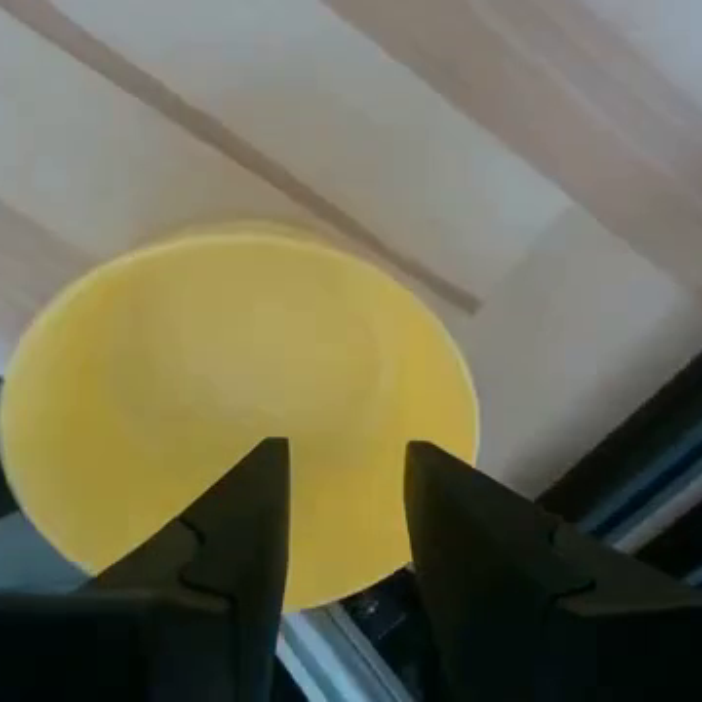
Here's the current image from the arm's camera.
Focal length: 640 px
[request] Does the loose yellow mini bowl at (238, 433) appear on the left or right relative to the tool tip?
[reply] left
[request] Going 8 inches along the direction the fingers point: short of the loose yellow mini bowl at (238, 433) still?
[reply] no
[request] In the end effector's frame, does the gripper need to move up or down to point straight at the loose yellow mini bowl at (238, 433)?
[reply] down
